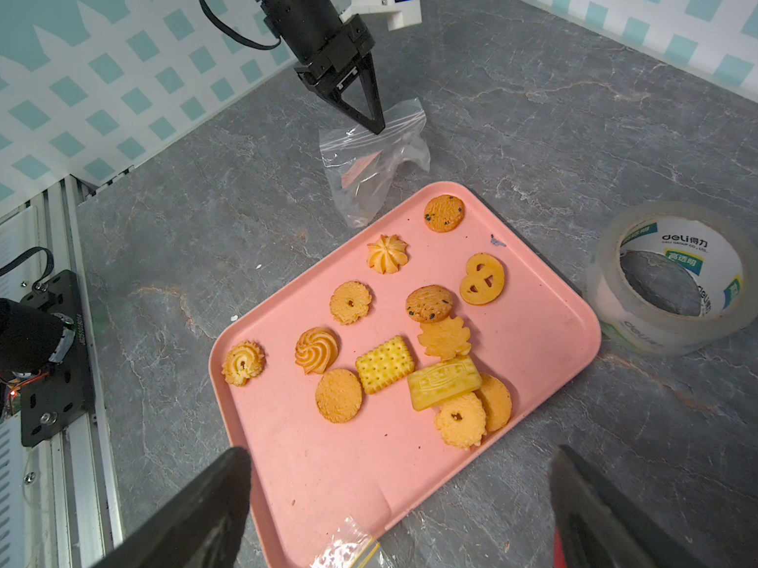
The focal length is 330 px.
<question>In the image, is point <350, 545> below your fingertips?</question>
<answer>Yes.</answer>
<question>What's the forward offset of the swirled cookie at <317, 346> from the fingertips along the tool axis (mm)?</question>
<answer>The swirled cookie at <317, 346>: 184 millimetres.</answer>
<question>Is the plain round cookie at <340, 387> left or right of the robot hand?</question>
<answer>For the plain round cookie at <340, 387>, it's left.</answer>
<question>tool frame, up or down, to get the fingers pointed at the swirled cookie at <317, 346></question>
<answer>To aim directly at the swirled cookie at <317, 346>, the end effector must shift, in its own frame, down.</answer>
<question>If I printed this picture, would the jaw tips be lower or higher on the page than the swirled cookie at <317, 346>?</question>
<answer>In the picture, the jaw tips appear lower than the swirled cookie at <317, 346>.</answer>
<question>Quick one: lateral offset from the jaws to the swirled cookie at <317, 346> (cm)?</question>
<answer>7.8 centimetres to the left.</answer>
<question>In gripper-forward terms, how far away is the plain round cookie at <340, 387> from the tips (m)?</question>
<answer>0.157 metres forward.</answer>
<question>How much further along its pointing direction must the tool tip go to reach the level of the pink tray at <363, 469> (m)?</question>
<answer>Around 0.111 metres forward.</answer>
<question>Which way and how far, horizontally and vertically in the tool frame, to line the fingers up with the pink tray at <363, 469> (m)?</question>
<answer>To line the gripper up with the pink tray at <363, 469> in its own frame, it should move 0.031 metres to the left and 0.151 metres down.</answer>
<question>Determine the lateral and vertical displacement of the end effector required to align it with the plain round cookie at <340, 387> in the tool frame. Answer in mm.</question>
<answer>It's 54 millimetres to the left and 115 millimetres down.</answer>
